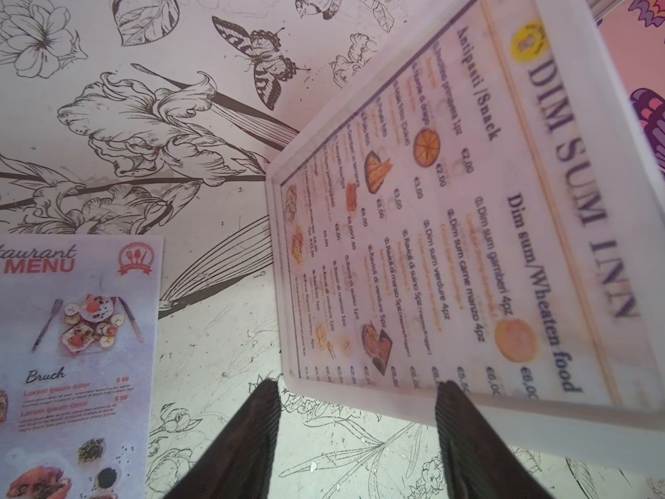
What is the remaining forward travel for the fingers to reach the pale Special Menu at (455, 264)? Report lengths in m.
0.040
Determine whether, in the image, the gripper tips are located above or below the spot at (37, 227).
below
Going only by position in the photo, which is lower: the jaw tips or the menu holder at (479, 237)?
the jaw tips
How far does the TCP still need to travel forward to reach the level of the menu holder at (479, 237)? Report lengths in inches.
1.5
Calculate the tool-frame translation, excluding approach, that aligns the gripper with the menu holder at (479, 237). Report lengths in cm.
4.6 right / 3.4 up
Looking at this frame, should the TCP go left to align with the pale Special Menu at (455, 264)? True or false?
false
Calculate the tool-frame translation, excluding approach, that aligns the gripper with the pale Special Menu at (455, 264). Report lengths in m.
0.039 right / 0.021 up
